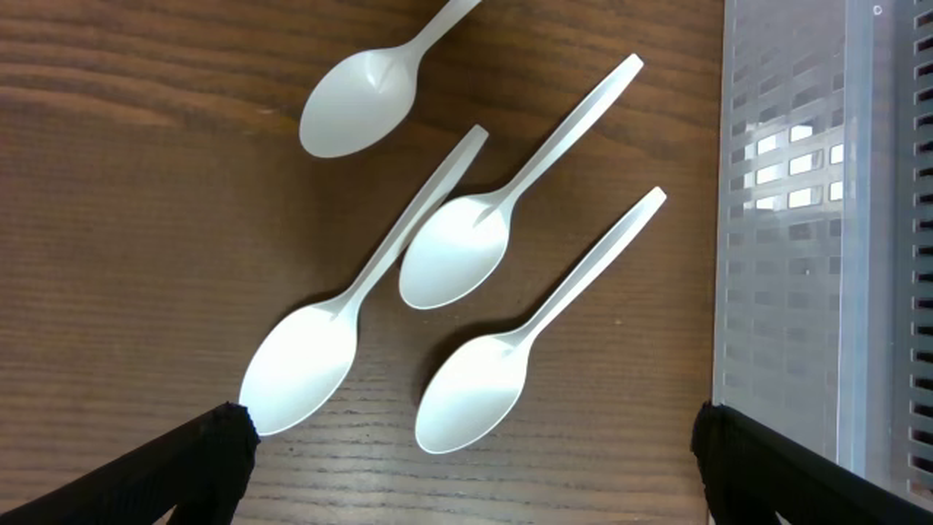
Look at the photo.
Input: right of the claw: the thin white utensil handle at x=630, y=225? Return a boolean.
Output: true
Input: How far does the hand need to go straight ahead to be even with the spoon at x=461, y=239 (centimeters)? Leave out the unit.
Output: 12.5
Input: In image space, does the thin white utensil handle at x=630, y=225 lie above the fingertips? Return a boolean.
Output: true
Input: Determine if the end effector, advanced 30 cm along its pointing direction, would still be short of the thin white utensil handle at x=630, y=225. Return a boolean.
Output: false
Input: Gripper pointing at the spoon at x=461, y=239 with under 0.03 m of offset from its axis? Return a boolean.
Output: true
